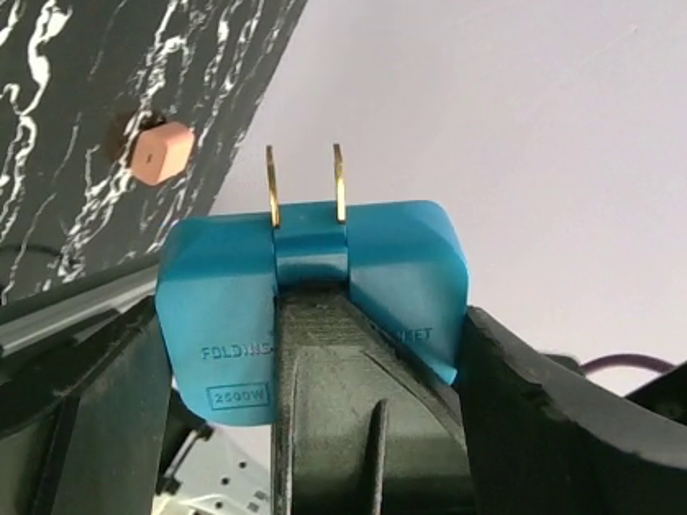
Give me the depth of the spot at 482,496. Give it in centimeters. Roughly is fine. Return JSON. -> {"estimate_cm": 12}
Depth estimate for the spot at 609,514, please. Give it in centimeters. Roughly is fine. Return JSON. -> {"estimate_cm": 7}
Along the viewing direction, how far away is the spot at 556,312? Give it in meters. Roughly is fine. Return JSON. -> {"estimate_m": 0.76}
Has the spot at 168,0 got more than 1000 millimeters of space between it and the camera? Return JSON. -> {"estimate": false}
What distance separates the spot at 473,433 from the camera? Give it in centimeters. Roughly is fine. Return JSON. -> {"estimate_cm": 13}
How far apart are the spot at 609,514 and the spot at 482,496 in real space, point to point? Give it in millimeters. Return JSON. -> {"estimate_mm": 55}
